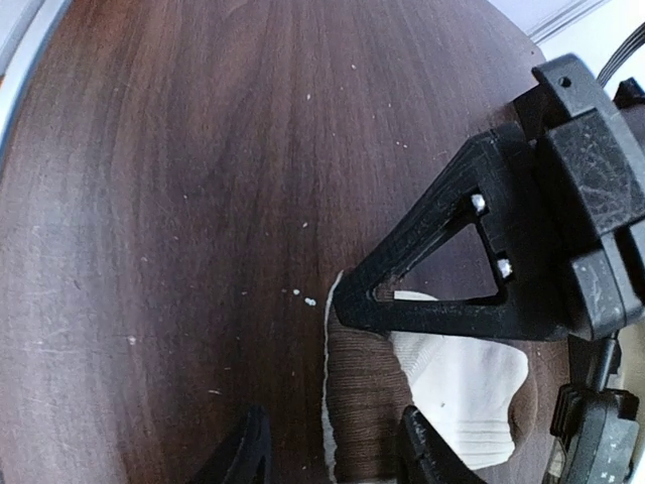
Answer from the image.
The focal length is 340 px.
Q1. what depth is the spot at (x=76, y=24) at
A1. 10.7 cm

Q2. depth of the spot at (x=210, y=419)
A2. 10.3 cm

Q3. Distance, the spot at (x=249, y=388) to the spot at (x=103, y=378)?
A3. 5.2 cm

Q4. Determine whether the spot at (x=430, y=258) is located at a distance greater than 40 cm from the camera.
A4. no

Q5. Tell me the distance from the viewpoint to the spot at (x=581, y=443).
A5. 7.0 cm

